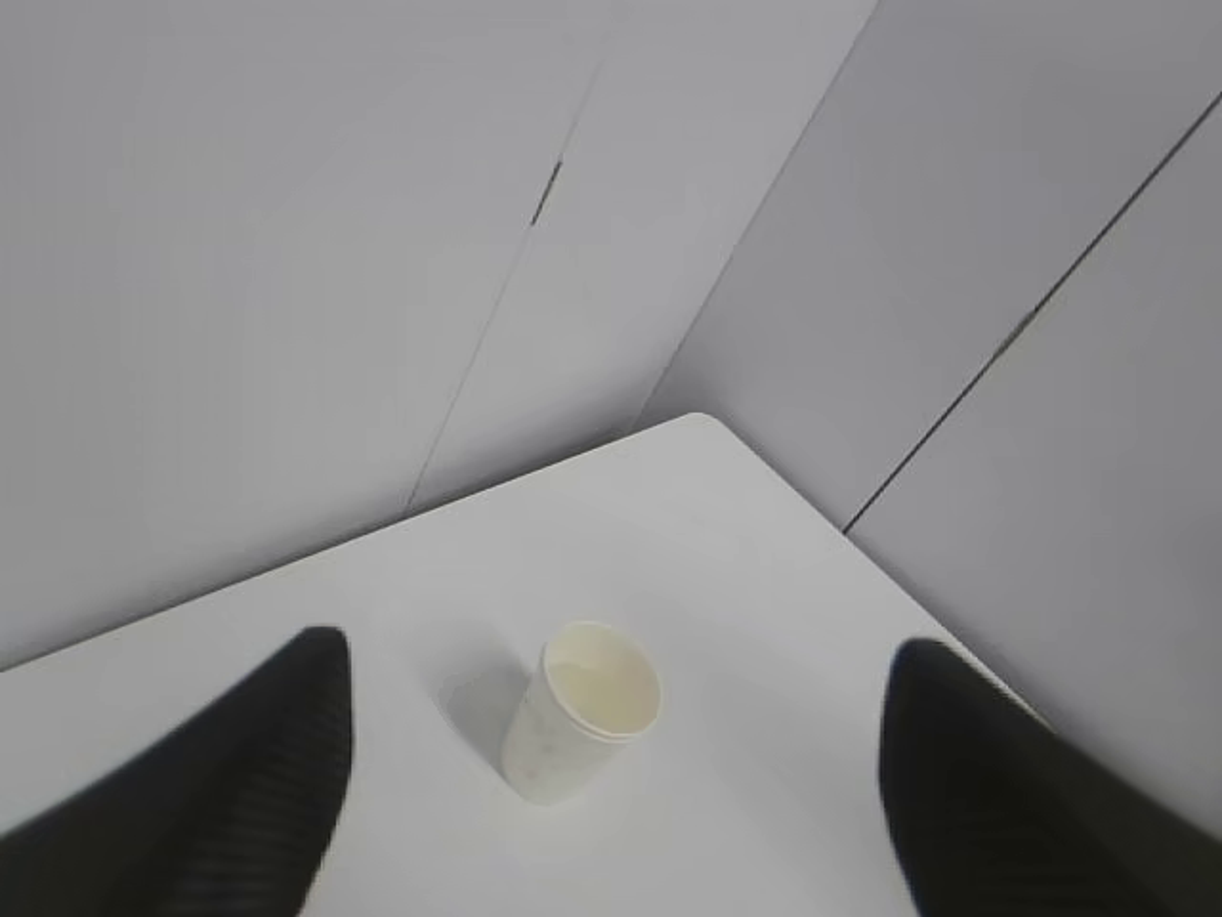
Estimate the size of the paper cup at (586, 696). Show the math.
True span ~ 10.6 cm
Endpoints: (506, 777), (637, 646)
Apparent span = sqrt((637 - 506)**2 + (777 - 646)**2) = 185 px
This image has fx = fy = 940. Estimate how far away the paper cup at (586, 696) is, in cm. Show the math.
Depth = focal length * true span / apparent span = 940 * 10.6 / 185 = 53.9 cm
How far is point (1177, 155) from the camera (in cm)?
68.7
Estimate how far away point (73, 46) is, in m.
0.308
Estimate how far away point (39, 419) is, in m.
0.400
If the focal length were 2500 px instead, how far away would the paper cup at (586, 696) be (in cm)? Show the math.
Depth = focal length * true span / apparent span = 2500 * 10.6 / 185 = 143.2 cm
